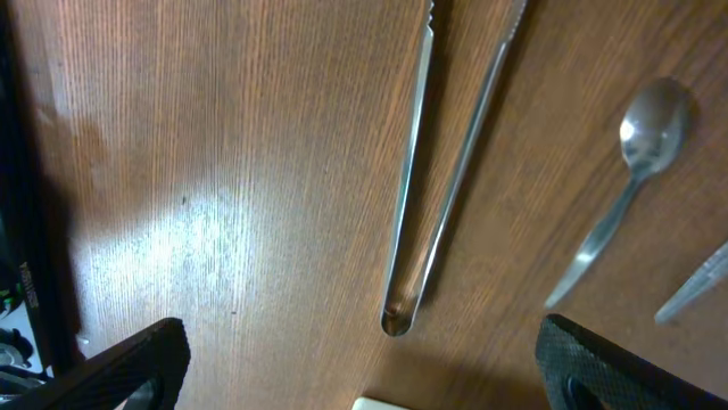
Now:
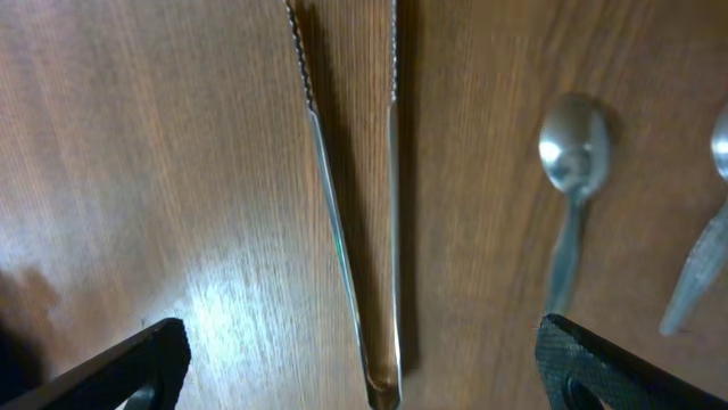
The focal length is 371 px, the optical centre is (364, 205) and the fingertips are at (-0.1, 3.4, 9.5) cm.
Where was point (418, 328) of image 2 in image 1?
[444, 267]
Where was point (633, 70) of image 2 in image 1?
out of view
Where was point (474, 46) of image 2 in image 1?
[598, 7]
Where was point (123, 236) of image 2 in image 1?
[193, 107]
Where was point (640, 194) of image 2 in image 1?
[689, 190]
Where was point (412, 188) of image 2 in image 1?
[489, 131]
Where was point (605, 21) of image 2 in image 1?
[724, 17]
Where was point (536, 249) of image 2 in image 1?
[577, 219]
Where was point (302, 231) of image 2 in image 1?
[370, 146]
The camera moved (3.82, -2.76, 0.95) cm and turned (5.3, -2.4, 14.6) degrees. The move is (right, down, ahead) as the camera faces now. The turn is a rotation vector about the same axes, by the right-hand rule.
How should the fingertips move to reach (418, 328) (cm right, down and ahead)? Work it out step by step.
Match in image 1: (444, 267)
Lens distortion: small
Without the rotation = (444, 267) rotated by (-5.3, 2.4, -14.6) degrees = (480, 278)
Shift in x = 480 − 418 = 62 px
Pixels from centre = 480 − 364 = 116 px
Depth = (focal length × move right − pixels from centre × move ahead) / shift = (371 × 3.82 − 116 × 0.95) / 62 = (1417.22 − 110.2) / 62 = 1307.02 / 62 = 21.1 cm
Right of the camera = (x − centre x) × depth / focal length = (418 − 364) × 21.1 / 371 = 3.1 cm
Down from the camera = (y − centre y) × depth / focal length = (328 − 205) × 21.1 / 371 = 7.0 cm
Offset = (right, down, depth) − fingertips = (3.1, 7.0, 21.1) − (-0.1, 3.4, 9.5) = (3.2, 3.6, 11.6) cm
If I closed now, would that point be between the fingertips? no
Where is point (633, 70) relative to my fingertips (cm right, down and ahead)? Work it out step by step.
Match in image 1: out of view, so can't triangulate
Depth ≈ 15.0 cm
Right of the camera ≈ 11.0 cm
Down from the camera ≈ -5.6 cm
Offset = (right, down, depth) − fingertips = (11.0, -5.6, 15.0) − (-0.1, 3.4, 9.5) = (11.1, -9.0, 5.5) cm
If I closed now, would that point be between the fingertips? no
